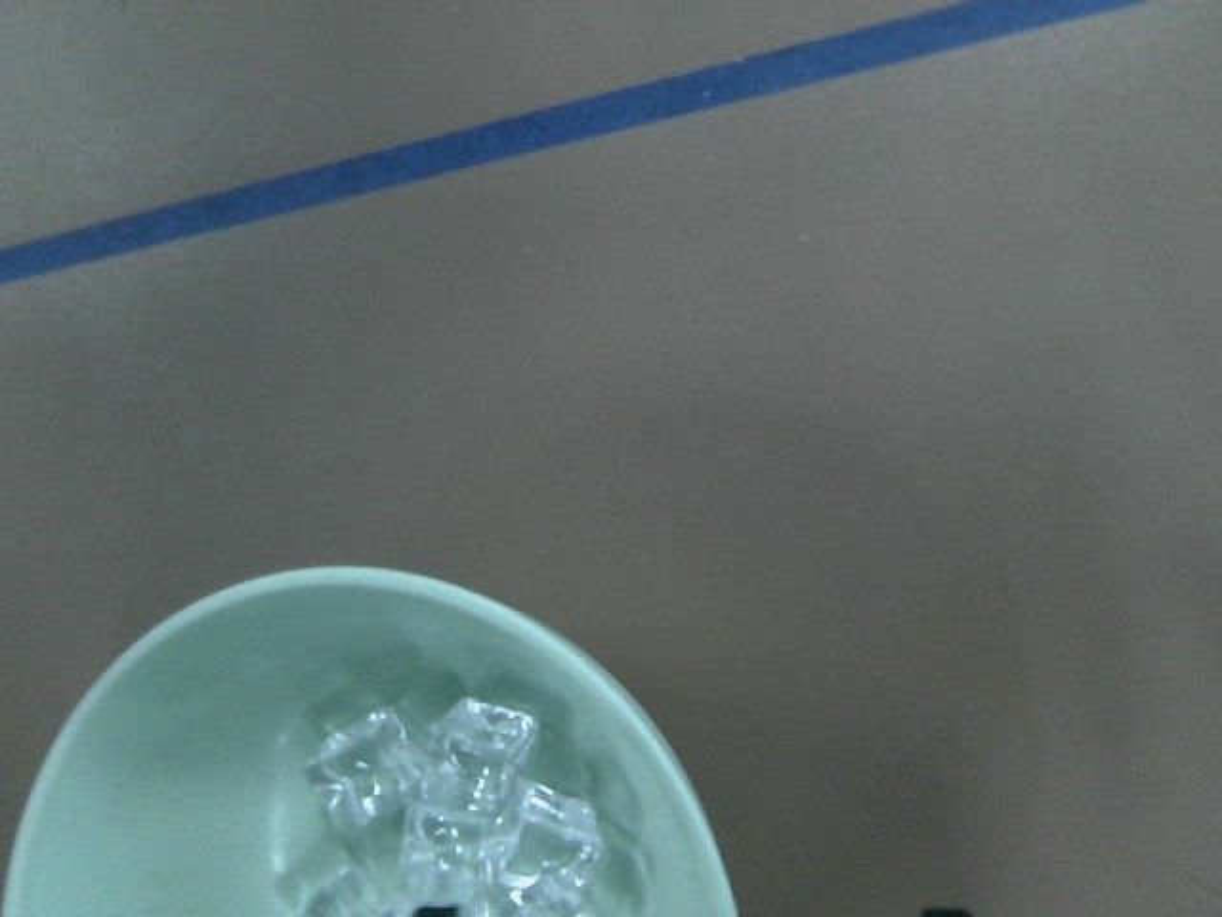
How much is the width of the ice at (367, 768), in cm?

Around 2.5 centimeters, I'd say.

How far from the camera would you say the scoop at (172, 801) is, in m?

0.181 meters from the camera.

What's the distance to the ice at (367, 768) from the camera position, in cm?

Estimated at 19.3 centimeters.

